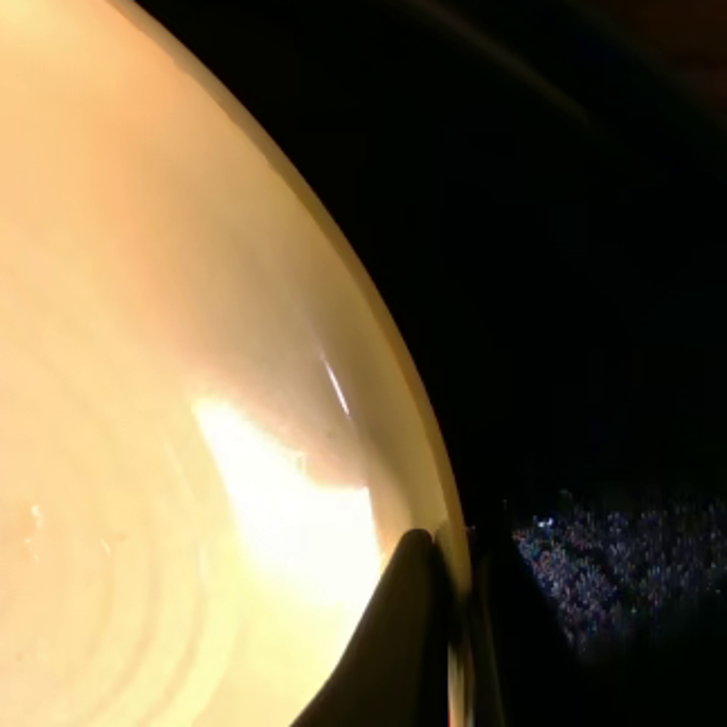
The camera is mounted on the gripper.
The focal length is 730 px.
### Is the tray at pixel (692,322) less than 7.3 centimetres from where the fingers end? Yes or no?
Yes

